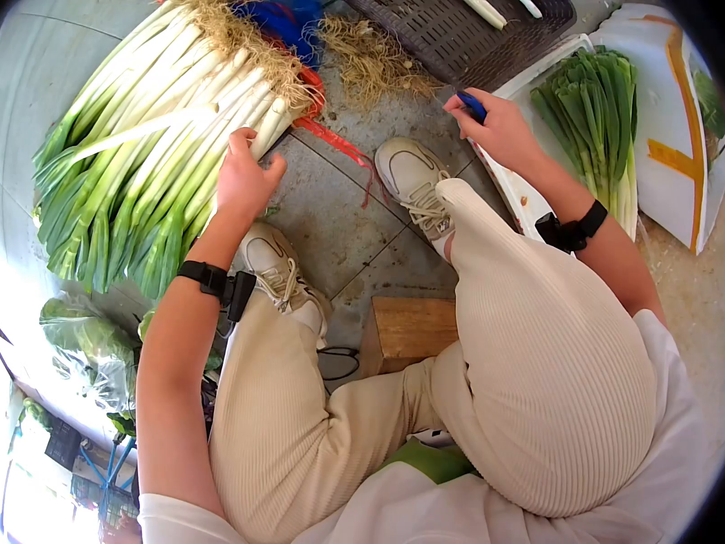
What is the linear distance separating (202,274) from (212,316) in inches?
2.27

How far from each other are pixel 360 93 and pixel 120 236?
49.2 cm

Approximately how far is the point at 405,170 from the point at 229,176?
0.917 feet

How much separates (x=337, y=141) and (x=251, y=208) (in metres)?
0.208

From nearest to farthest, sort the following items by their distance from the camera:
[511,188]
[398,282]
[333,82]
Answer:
[333,82] → [511,188] → [398,282]

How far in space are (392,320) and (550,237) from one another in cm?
36.4

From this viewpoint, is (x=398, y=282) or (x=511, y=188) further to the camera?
(x=398, y=282)

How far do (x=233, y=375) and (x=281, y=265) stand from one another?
26.6cm

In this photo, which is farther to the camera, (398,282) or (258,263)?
(398,282)

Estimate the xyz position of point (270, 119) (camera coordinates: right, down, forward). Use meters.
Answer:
(-0.124, -0.216, 0.333)

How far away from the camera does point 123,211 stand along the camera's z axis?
13.38 inches

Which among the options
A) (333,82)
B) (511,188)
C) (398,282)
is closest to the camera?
(333,82)

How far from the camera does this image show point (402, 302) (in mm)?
645

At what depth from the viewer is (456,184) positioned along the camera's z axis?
0.322 metres

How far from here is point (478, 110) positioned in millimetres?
275

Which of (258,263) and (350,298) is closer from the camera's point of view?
(258,263)

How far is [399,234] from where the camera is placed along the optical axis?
573mm

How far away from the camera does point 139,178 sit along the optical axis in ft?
1.059

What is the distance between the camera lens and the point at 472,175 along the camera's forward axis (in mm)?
509

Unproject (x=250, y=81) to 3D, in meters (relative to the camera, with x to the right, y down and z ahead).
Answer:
(-0.148, -0.266, 0.296)

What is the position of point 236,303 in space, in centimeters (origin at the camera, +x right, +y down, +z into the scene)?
(-17.1, 4.2, 35.0)

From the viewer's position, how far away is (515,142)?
0.261m

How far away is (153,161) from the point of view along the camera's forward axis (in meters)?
0.321
